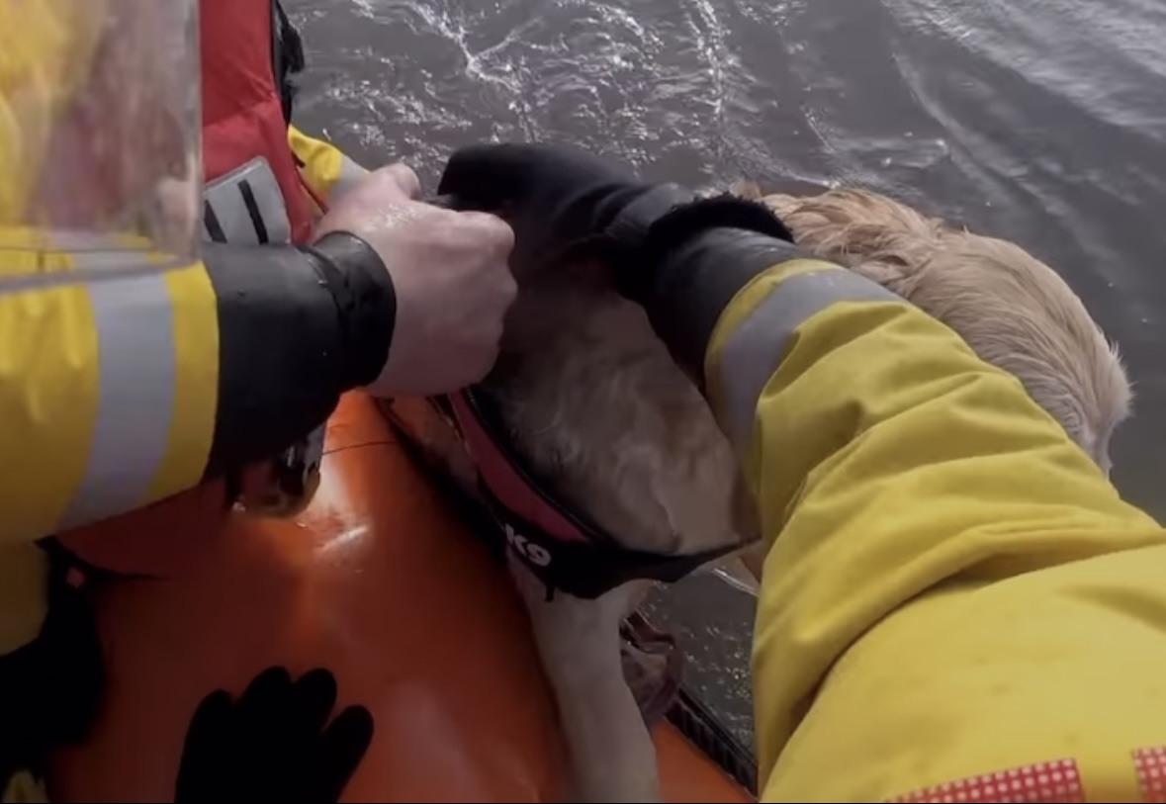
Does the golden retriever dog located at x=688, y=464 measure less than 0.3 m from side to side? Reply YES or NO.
YES
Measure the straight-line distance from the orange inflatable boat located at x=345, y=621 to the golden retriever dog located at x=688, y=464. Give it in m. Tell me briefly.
Just about 0.30 m.
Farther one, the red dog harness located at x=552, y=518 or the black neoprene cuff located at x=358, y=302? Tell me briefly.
I think the red dog harness.
